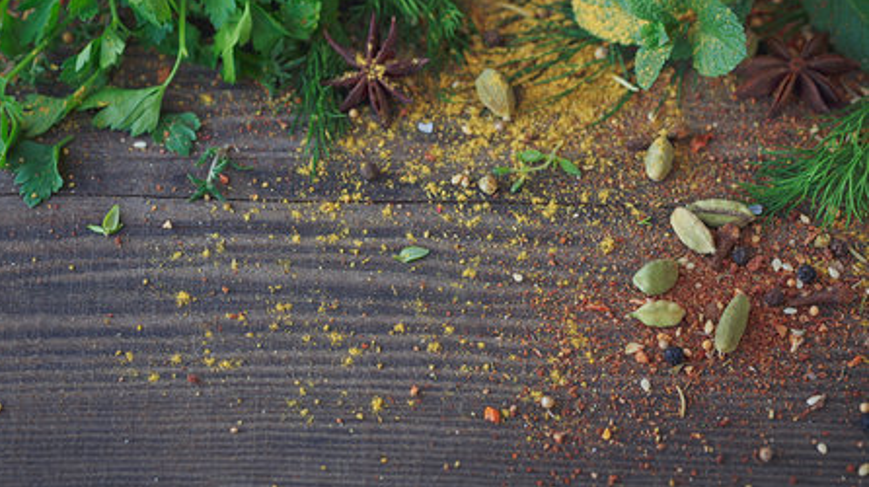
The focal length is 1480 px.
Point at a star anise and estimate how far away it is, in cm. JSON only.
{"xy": [795, 74], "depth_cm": 35.8}
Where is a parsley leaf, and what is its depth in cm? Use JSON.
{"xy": [127, 108], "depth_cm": 35.9}
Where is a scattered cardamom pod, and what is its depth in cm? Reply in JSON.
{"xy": [721, 213], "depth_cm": 35.0}
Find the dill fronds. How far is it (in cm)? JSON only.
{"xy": [823, 172], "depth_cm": 34.9}
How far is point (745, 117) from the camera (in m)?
0.364
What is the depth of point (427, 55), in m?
0.369
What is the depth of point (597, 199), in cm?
35.7
